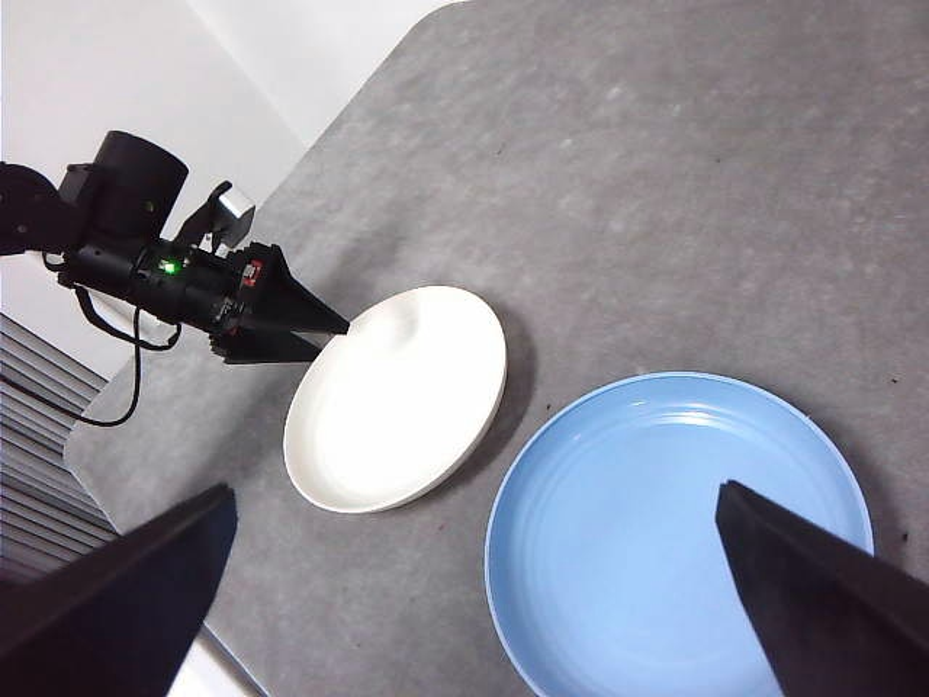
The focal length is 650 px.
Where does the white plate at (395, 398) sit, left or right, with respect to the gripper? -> Left
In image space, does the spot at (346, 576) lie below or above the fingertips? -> Below
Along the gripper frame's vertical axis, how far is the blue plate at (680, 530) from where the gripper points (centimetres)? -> 15.1 cm down
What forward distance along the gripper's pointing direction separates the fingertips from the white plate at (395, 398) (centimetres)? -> Approximately 36.5 cm
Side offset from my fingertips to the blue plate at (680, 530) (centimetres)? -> 11.1 cm to the right
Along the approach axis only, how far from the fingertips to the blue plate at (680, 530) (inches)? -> Approximately 7.6 in
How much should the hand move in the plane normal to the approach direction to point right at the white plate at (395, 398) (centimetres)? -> 6.4 cm to the left and 15.4 cm down
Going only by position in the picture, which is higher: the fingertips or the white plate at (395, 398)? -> The white plate at (395, 398)
